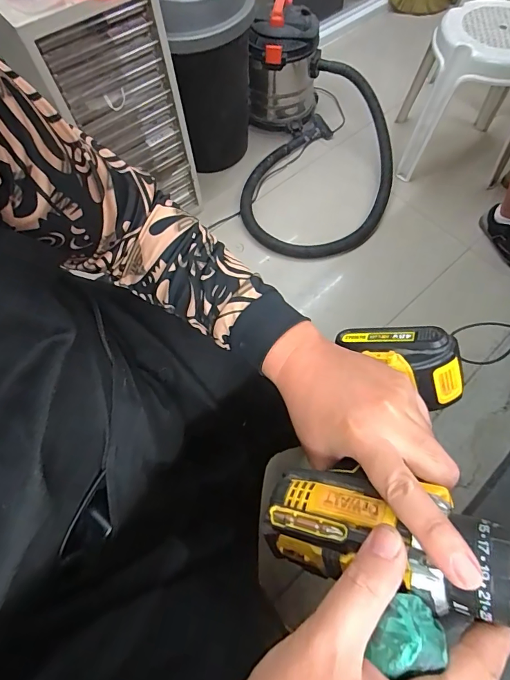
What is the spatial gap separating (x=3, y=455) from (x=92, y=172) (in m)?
0.220

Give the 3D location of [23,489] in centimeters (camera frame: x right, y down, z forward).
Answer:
(-15.4, 9.5, 28.4)

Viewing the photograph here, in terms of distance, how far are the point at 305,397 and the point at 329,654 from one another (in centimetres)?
15.6

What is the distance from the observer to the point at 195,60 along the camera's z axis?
3.115ft

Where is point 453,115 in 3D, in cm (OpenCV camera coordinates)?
(77.4, -88.3, 141.2)

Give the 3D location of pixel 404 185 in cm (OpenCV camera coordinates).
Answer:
(53.0, -55.8, 132.6)

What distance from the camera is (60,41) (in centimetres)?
68.0

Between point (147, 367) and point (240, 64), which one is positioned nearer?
point (147, 367)

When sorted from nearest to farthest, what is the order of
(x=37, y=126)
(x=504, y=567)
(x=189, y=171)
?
(x=504, y=567), (x=37, y=126), (x=189, y=171)

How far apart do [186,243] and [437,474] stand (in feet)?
0.923

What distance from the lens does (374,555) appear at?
23.2cm

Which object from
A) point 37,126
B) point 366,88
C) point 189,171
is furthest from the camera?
point 366,88

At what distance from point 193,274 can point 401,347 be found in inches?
8.03

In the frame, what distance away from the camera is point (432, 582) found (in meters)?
0.234

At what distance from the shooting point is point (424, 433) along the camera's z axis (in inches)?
11.14

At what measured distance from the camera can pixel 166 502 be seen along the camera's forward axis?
45.2cm

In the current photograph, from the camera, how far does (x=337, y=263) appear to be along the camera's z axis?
1.247m

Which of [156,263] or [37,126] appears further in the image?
[156,263]

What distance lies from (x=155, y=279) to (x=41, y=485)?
19.3 centimetres

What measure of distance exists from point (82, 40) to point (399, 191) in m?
1.056

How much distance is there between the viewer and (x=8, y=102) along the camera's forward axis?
233mm

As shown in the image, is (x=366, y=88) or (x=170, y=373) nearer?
(x=170, y=373)

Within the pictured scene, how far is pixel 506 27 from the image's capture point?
0.953 metres
